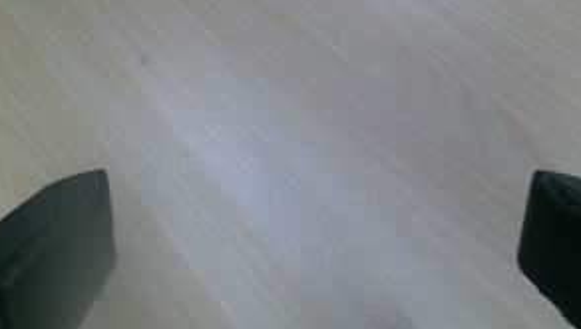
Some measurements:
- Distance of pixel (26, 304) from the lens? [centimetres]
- 6.2 cm
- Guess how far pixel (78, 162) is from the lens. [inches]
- 7.8 in
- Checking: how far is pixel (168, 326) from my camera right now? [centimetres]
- 16.4 cm
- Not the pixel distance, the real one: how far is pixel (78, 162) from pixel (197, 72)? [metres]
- 0.072 m
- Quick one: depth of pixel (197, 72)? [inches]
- 8.6 in
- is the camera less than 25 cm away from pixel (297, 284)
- yes
